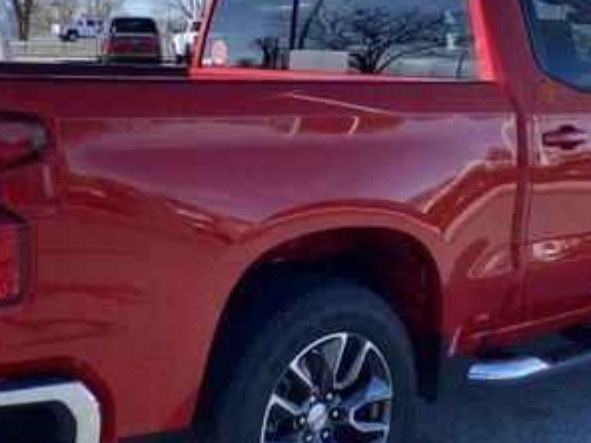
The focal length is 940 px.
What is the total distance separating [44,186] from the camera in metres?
2.28

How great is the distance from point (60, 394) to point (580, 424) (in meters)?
2.55

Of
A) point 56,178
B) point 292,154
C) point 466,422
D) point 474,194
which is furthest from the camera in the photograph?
point 466,422

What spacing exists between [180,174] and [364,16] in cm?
181

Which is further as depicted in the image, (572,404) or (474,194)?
(572,404)

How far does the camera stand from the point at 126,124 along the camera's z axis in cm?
239

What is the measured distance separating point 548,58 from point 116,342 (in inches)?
80.8

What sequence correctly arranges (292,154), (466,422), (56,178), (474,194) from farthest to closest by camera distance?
1. (466,422)
2. (474,194)
3. (292,154)
4. (56,178)

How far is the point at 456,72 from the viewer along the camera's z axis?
3.62 metres

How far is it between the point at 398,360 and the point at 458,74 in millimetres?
1146

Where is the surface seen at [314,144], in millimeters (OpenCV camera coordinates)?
(56, -228, 2797)

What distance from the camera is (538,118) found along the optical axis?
347cm

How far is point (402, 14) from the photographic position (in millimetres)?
3836

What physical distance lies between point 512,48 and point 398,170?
2.63 ft

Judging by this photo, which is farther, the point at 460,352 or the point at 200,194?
the point at 460,352

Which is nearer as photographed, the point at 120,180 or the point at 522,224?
the point at 120,180

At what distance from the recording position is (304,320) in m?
2.86

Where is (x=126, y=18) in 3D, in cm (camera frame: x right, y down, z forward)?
(-520, -624, 2909)

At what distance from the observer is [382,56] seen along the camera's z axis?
3946 millimetres

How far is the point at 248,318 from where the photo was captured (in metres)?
2.84

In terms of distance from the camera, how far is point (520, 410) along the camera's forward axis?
4265mm

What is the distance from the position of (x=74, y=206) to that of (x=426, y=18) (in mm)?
1924

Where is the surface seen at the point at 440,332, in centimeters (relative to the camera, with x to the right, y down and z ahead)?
(52, 40, 338)
